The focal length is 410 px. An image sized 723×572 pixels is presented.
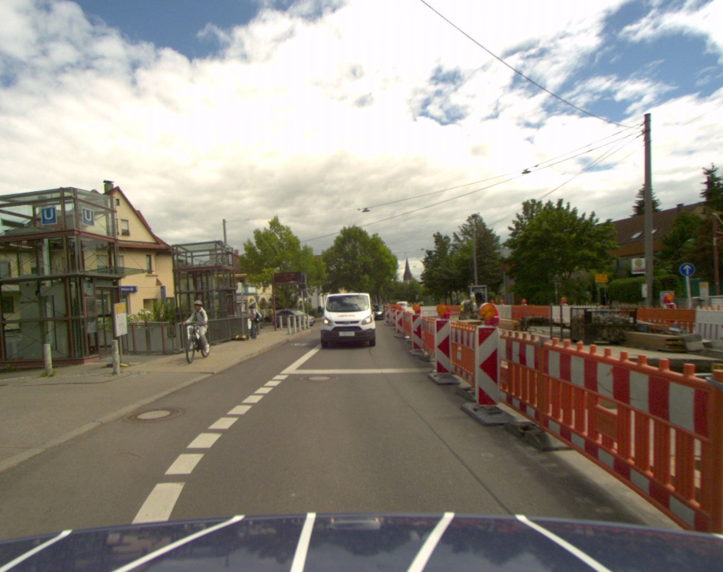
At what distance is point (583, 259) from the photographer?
3861 centimetres

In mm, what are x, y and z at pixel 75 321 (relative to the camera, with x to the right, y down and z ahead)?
(-7866, 960, 10211)

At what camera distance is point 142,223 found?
31.7m

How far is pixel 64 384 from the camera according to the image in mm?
8403

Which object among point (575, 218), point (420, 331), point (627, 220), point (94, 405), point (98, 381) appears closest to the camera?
point (94, 405)

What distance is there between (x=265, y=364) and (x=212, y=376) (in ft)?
8.02

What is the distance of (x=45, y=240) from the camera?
10290 mm

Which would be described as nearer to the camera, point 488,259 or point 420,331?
point 420,331

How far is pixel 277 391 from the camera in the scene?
7.78 metres

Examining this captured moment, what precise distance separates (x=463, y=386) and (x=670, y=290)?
2533 centimetres

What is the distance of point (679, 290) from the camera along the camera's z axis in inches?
1016

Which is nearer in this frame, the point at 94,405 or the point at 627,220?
the point at 94,405

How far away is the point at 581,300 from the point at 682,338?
32.3m

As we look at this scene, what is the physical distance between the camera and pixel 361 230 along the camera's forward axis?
48.7m

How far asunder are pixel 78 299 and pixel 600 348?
565 inches

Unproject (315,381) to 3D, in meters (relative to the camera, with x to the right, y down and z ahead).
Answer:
(-1.07, 2.10, 8.78)

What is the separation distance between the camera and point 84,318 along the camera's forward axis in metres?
10.4

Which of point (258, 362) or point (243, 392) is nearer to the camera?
point (243, 392)

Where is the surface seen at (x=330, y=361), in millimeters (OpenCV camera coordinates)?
(-1008, 2235, 11870)

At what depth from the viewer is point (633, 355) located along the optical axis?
1031cm

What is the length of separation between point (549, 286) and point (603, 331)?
113 ft

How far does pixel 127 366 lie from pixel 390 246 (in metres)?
43.1

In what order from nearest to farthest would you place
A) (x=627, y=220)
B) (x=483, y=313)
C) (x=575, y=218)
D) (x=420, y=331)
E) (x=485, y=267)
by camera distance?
(x=420, y=331), (x=483, y=313), (x=575, y=218), (x=627, y=220), (x=485, y=267)
